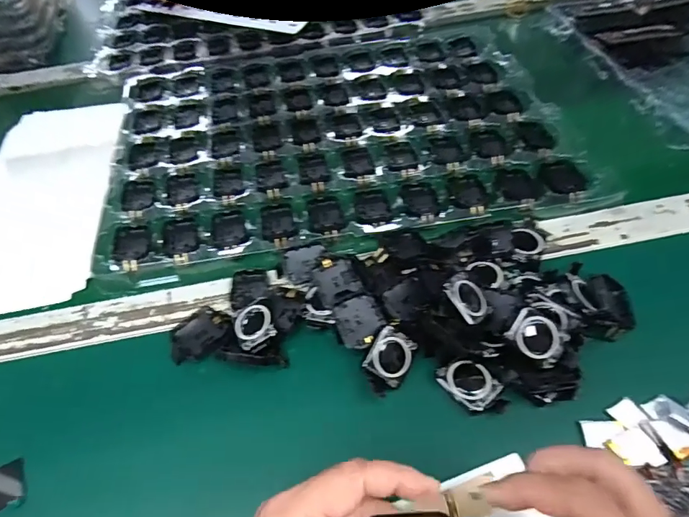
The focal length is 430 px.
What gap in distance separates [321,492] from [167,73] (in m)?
0.562

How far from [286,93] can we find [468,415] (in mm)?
418

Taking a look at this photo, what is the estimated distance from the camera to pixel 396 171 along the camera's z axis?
0.448 metres

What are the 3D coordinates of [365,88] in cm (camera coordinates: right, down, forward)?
(2.4, -21.2, 53.9)

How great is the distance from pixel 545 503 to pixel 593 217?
305mm

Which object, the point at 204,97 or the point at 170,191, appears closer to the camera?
the point at 170,191

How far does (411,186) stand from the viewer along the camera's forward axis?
0.428 m

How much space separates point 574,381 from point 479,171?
0.221 m

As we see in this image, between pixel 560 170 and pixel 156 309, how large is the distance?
40.3 centimetres

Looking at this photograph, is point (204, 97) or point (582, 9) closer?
point (204, 97)

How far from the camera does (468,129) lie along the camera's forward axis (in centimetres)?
48.8

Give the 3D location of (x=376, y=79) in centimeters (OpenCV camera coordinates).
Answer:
(3.8, -22.8, 55.1)

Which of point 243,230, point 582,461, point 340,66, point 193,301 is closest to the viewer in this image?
point 582,461

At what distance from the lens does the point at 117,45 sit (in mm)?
601

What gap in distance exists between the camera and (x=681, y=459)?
28.6 centimetres

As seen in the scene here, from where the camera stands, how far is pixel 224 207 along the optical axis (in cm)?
41.1

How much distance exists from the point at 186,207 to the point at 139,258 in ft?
0.236

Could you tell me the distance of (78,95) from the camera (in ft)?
2.217

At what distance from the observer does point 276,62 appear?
577mm

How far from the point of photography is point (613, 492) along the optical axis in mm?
184

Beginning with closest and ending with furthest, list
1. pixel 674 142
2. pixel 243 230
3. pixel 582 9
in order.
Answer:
pixel 243 230 < pixel 674 142 < pixel 582 9

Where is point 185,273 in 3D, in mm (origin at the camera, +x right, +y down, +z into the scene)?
(-145, 13, 375)
